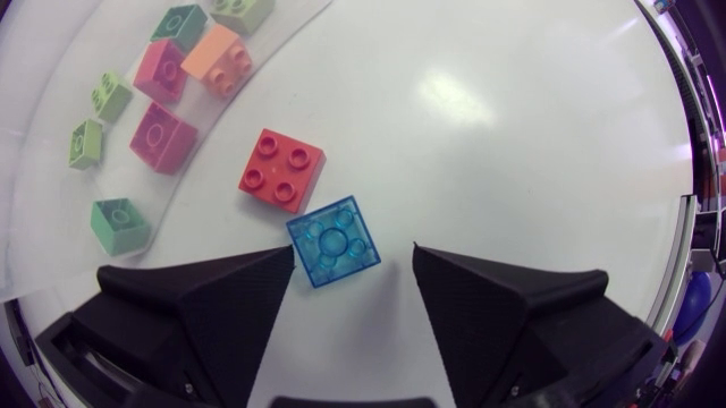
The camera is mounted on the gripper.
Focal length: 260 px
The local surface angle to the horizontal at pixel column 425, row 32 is 0 deg.
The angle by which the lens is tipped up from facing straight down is 3 deg.
